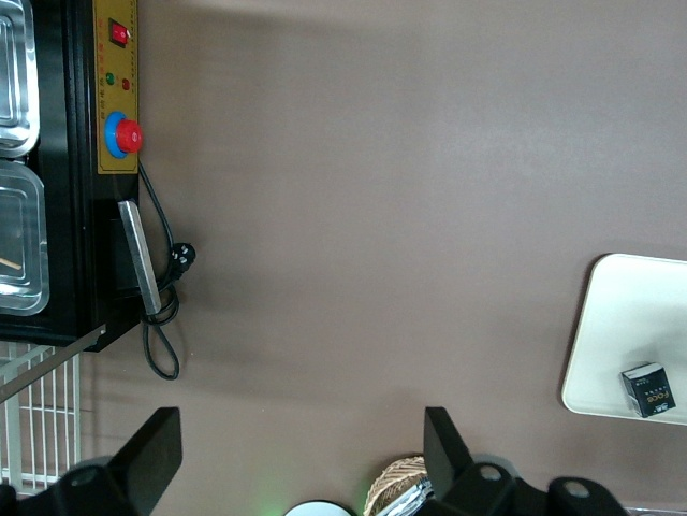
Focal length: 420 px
Input: What's the camera's distance to pixel 396,61 (centimeters)?
Output: 54.6 centimetres.
Input: the depth at pixel 455,66 (centimeters)?
Output: 54.3 centimetres.
Input: Estimate the camera's range to pixel 442,125. I need it in centimeters.
Output: 56.0 centimetres.
Input: I want to know how far pixel 643,416 is from the camera. I need it in centimeters.
Output: 60.4 centimetres.
